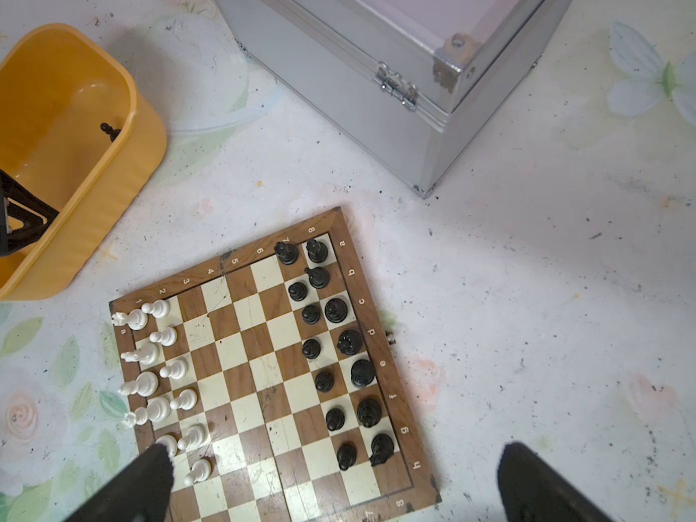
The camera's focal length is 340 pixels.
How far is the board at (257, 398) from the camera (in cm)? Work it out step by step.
True size ~ 23.8 cm
Opposite edges: (136, 438), (391, 354)
Size in pixels = sqrt((391 - 136)**2 + (438 - 354)**2) = 268 px
Distance = focal length * true size / size in pixels = 340 * 23.8 / 268 = 30.2 cm
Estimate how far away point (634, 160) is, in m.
0.286
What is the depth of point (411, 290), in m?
0.299
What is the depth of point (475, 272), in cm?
29.3
